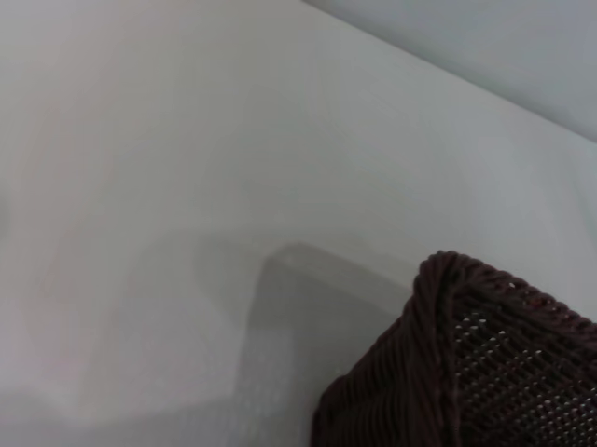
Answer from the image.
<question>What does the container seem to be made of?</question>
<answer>It seems to be made of woven wicker or a similar plastic rattan.</answer>
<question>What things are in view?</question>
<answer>A dark brown woven basket and a plain pale surface with shadows on it are in view.</answer>
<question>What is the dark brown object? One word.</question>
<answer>Basket</answer>
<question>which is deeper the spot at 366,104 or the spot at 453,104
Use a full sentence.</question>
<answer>Ranking the spot at 366,104 and the spot at 453,104 by depth, the farther comes out as the spot at 453,104.</answer>
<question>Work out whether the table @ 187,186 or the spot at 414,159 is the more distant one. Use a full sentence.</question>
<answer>Of the table @ 187,186 and the spot at 414,159, the one with the larger depth is the spot at 414,159.</answer>
